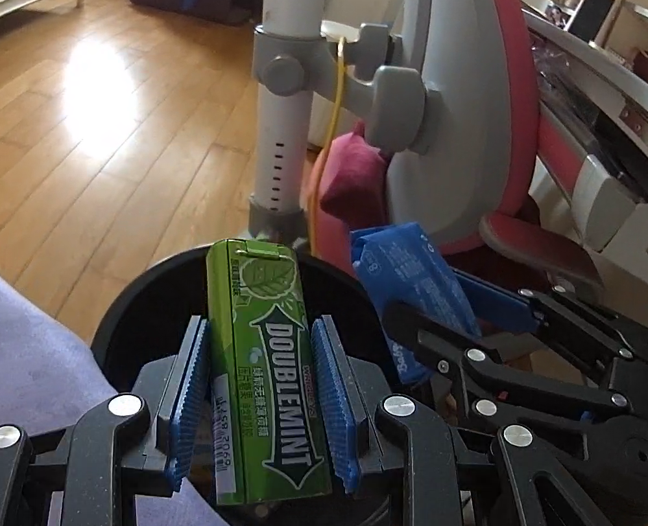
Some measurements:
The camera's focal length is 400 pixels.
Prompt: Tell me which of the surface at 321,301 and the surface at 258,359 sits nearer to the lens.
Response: the surface at 258,359

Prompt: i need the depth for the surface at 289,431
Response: roughly 9.9 cm

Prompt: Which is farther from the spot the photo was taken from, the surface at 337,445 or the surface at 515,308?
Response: the surface at 515,308

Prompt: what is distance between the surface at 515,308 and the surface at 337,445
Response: roughly 13.4 cm

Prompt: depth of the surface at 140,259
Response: roughly 83.1 cm

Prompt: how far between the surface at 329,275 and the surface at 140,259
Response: roughly 60.9 cm

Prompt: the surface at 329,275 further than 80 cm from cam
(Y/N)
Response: N

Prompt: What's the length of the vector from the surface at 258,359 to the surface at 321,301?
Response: roughly 29.4 cm

